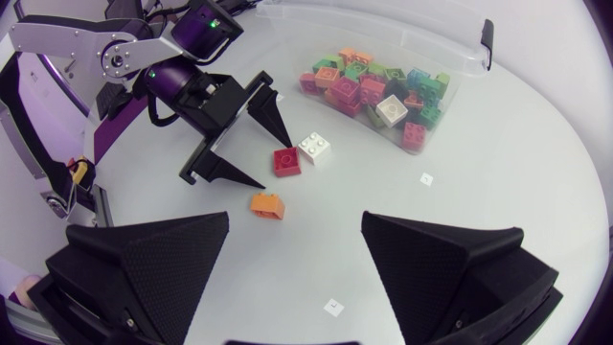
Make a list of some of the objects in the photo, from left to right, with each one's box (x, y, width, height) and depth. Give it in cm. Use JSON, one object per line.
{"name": "orange toy brick", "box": [250, 193, 35, 26], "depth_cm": 24.2}
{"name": "clear plastic bin", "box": [257, 0, 234, 153], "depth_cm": 18.4}
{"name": "red toy brick", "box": [273, 148, 28, 29], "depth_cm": 29.4}
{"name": "white toy brick", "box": [298, 132, 33, 33], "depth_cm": 28.4}
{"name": "red toy brick", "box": [299, 73, 20, 22], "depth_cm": 32.7}
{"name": "small white paper square", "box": [324, 299, 20, 18], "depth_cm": 19.7}
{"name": "green toy brick", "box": [325, 55, 20, 17], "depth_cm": 23.9}
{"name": "red toy brick", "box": [330, 77, 30, 27], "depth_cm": 27.6}
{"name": "teal toy brick", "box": [345, 61, 23, 21], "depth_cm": 22.8}
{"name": "red toy brick", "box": [360, 79, 26, 27], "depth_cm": 24.0}
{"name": "green toy brick", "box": [366, 104, 19, 24], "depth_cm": 27.8}
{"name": "green toy brick", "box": [368, 62, 19, 16], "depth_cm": 20.4}
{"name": "white toy brick", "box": [375, 95, 33, 33], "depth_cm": 23.9}
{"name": "teal toy brick", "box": [385, 68, 22, 16], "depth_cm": 18.6}
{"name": "red toy brick", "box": [402, 122, 24, 29], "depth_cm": 24.0}
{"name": "teal toy brick", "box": [417, 106, 24, 24], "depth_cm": 19.9}
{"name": "teal toy brick", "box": [418, 78, 25, 28], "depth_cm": 17.3}
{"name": "teal toy brick", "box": [435, 73, 15, 26], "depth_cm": 15.0}

